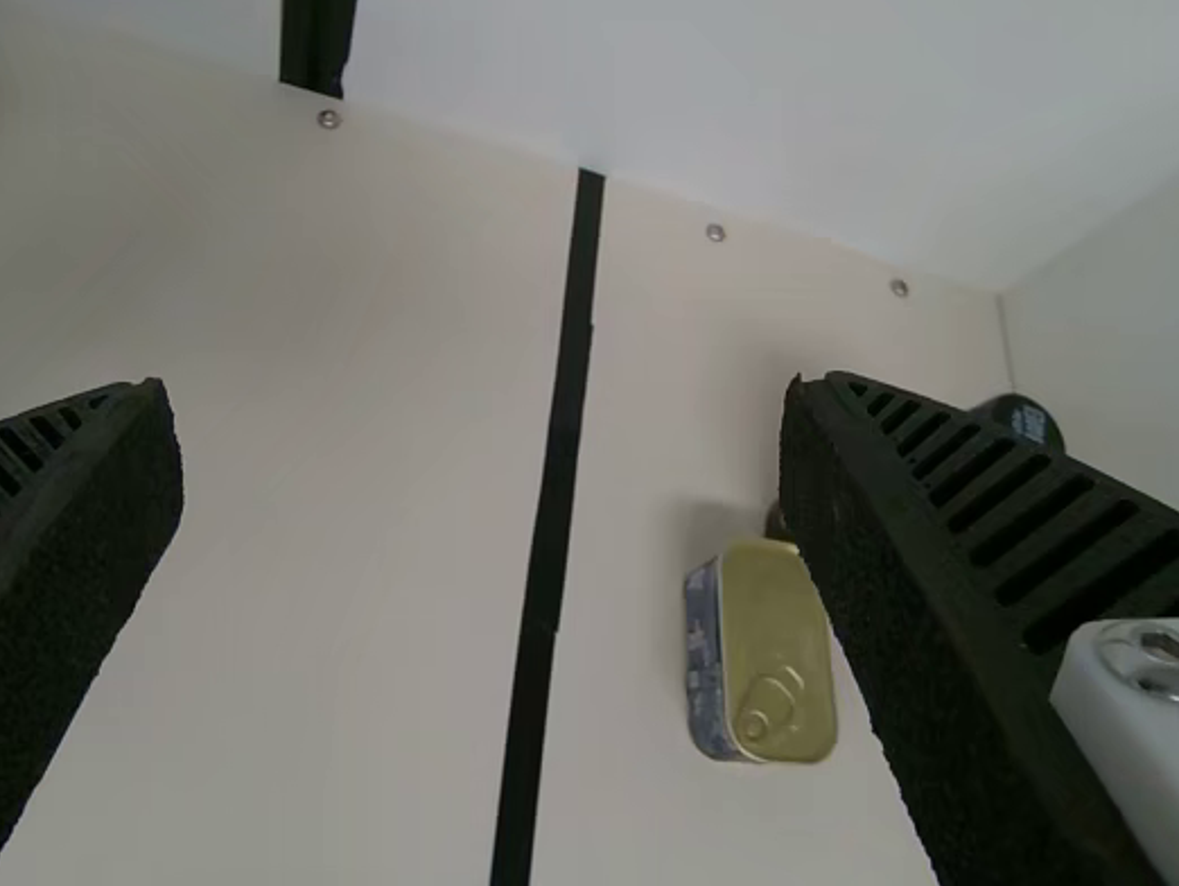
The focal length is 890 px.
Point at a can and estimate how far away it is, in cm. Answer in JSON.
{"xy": [760, 645], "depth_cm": 41.0}
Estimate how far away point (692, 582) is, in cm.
45.6
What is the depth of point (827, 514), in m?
0.100
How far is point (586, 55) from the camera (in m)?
0.499
